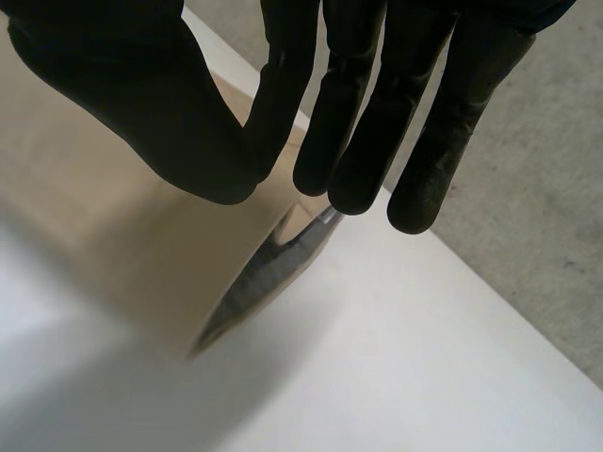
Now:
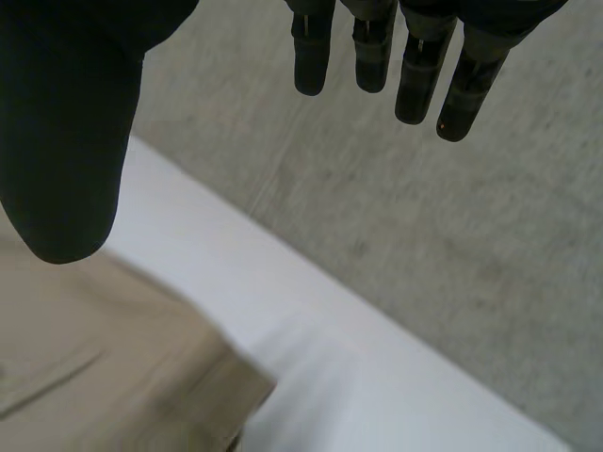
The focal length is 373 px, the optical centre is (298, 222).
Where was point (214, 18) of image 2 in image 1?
out of view
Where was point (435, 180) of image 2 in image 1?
[553, 129]
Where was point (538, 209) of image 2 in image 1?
out of view
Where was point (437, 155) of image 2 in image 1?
[563, 102]
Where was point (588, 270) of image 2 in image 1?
out of view
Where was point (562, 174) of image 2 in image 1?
out of view
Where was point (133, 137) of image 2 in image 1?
[226, 43]
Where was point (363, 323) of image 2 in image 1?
[445, 262]
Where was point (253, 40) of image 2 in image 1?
out of view
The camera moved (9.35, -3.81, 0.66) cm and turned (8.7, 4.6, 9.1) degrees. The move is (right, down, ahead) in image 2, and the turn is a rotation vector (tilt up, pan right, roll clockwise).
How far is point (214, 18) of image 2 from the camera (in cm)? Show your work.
In image 1: out of view, so can't triangulate
Depth by eye ≈ 69.3 cm
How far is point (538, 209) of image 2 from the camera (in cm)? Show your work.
In image 1: out of view, so can't triangulate
Depth by eye ≈ 52.0 cm
